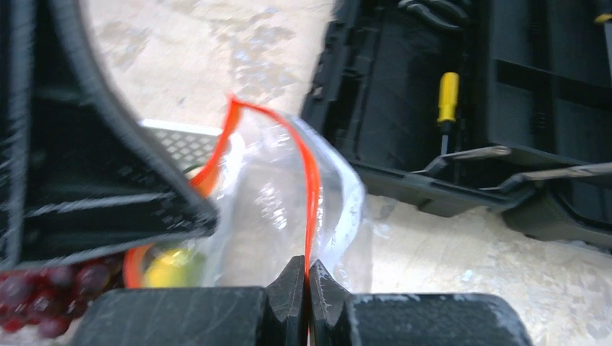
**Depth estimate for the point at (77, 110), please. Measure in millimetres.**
Maybe 104 millimetres.

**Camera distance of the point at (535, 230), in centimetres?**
Somewhere near 33.0 centimetres.

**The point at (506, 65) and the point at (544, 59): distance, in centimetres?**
Around 4.8 centimetres.

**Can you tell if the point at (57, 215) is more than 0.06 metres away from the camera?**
yes

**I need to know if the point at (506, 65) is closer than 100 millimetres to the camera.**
no

